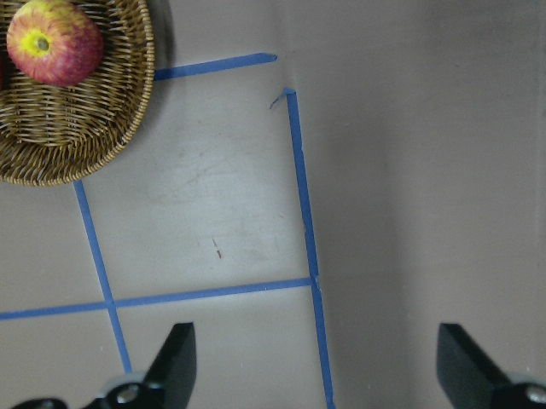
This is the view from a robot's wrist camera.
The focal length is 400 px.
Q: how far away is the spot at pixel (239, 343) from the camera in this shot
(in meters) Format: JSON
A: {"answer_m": 0.471}
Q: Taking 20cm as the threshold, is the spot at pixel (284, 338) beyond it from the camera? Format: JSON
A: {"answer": true}
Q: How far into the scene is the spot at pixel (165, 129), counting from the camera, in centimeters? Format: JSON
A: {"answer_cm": 40.0}
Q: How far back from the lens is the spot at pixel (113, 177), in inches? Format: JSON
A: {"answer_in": 16.4}
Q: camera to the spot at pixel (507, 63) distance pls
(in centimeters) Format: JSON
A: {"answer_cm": 36.8}
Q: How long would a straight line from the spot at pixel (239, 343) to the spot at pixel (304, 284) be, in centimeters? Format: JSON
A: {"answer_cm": 11.1}
